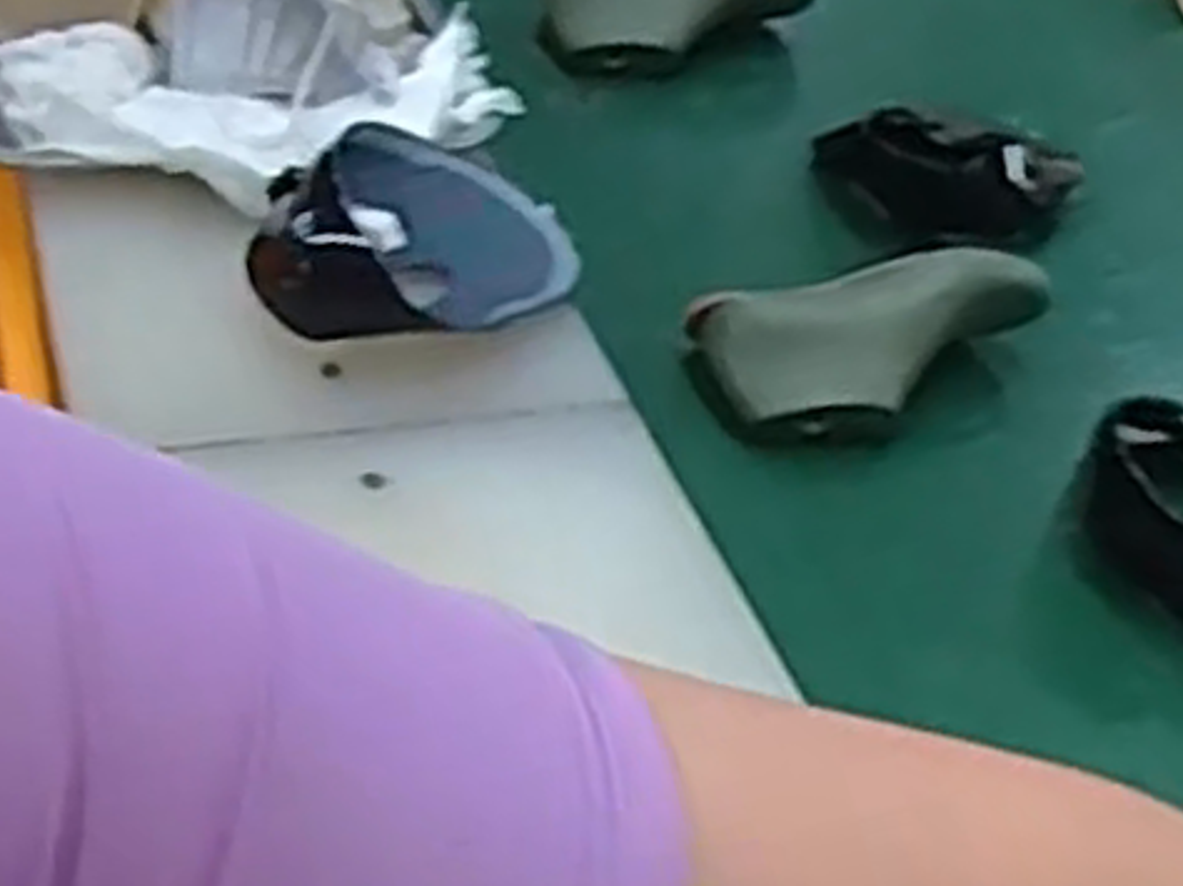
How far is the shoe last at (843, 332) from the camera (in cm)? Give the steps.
Edge pixels: (689, 372), (1048, 302)
Real size ~ 18.4 cm
Apparent size = sqrt((1048 - 689)**2 + (372 - 302)**2) = 366 px
Focal length ~ 1850 px
Depth = focal length * real size / apparent size = 1850 * 18.4 / 366 = 93.0 cm
